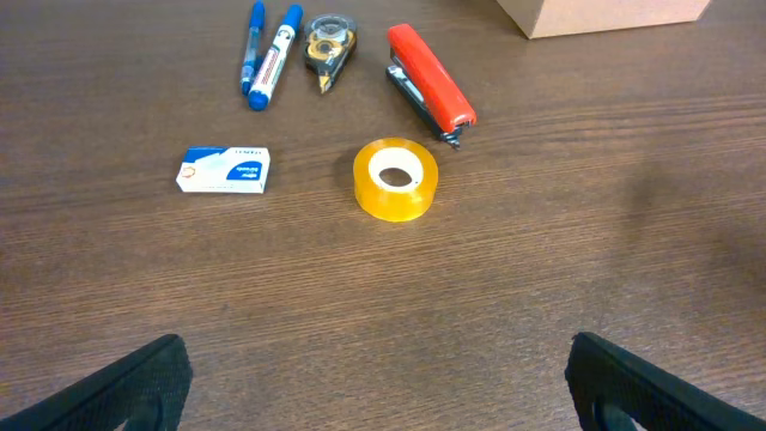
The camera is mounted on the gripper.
If a spotlight crossed the photo starting at the left edge, would it light the marker seen at (x=259, y=96) after or before lighting the centre?

before

Which should a helper touch first if told to work through the objects from right to left in this photo, the marker seen at (x=259, y=96) or the roll seen at (x=391, y=202)?

the roll

Sweeping upward from the bottom border of the picture, would the roll seen at (x=391, y=202) be reached after the marker seen at (x=259, y=96)?

no

